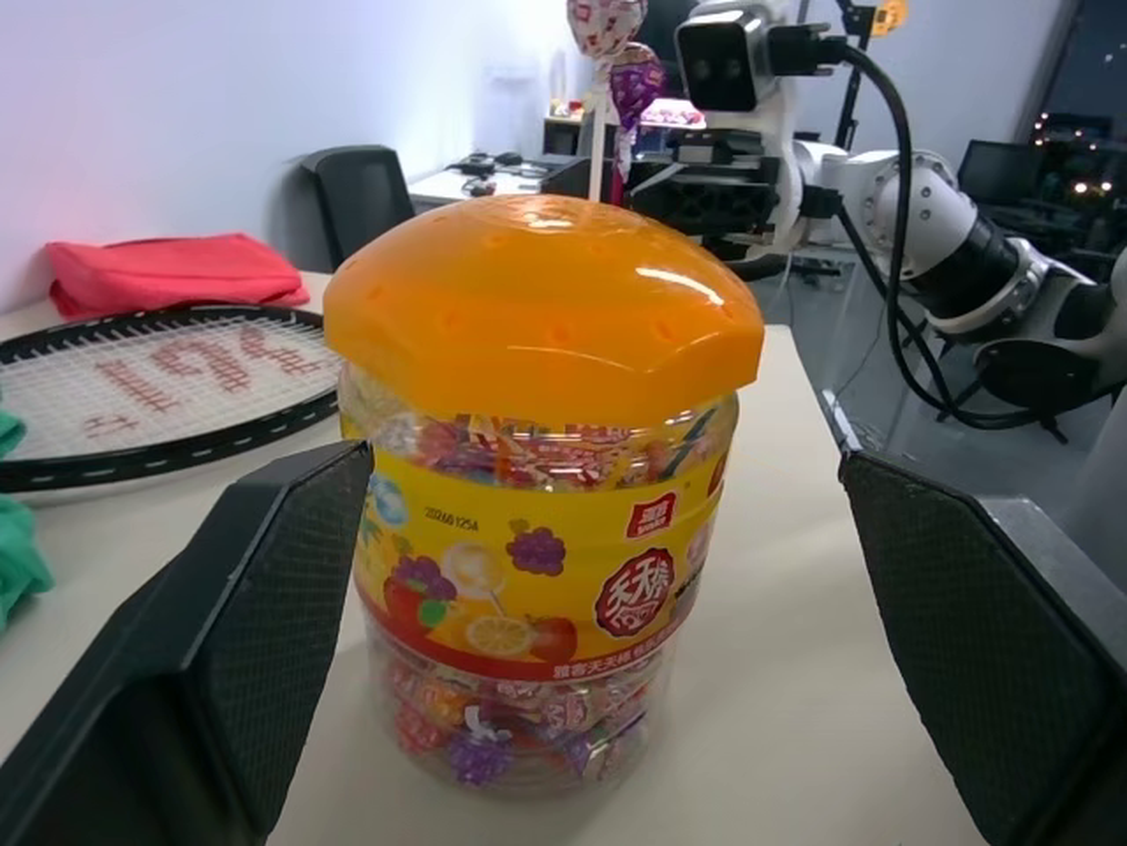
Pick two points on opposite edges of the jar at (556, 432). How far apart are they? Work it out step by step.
True span ≈ 19.6 cm
Edge pixels: (527, 196), (599, 780)
Span in pixels = √((599 - 527)² + (780 - 196)²) = 588 px
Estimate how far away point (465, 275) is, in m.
0.17
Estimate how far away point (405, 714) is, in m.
0.24
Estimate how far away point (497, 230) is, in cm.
18.0
